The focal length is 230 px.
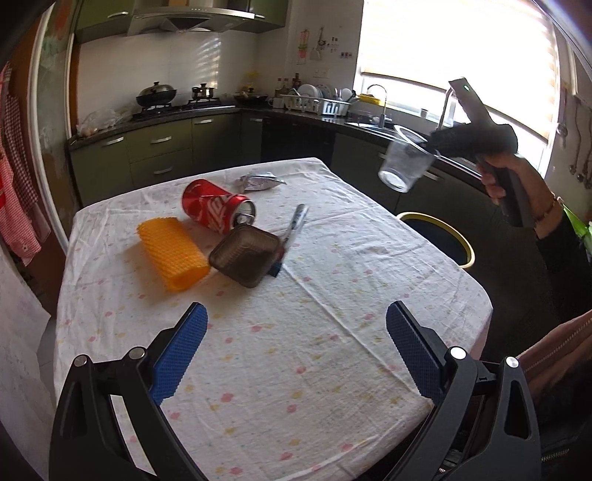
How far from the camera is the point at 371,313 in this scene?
241mm

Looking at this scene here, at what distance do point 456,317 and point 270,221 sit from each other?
31.8 centimetres

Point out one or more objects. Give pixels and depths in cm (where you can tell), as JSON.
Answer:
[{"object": "table", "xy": [333, 295], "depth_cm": 25.8}, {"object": "dark square container", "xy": [246, 261], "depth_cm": 25.5}, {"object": "crumpled silver wrapper", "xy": [258, 181], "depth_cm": 44.7}, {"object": "yellow-rimmed bin", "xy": [440, 236], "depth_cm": 55.0}, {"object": "sink", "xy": [370, 126]}, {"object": "pen", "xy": [294, 225], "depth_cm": 30.9}]

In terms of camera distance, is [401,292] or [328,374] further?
[401,292]

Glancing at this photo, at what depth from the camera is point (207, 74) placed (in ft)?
4.941

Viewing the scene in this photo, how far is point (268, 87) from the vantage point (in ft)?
5.585

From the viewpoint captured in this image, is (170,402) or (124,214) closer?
(170,402)

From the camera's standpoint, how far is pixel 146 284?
234 millimetres

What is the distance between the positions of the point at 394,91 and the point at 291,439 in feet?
5.736

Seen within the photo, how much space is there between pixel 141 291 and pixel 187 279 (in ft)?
0.219

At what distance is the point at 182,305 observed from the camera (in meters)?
0.221

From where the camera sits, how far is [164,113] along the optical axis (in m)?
1.213

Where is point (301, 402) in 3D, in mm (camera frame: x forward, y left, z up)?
(157, -7, -132)

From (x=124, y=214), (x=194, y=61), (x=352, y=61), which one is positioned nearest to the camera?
(x=124, y=214)

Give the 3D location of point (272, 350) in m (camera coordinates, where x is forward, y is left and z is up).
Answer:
(0.196, 0.020, -0.100)

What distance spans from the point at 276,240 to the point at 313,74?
6.072ft

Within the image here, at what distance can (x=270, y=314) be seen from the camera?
0.750 ft

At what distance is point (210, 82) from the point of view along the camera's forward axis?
1571 mm
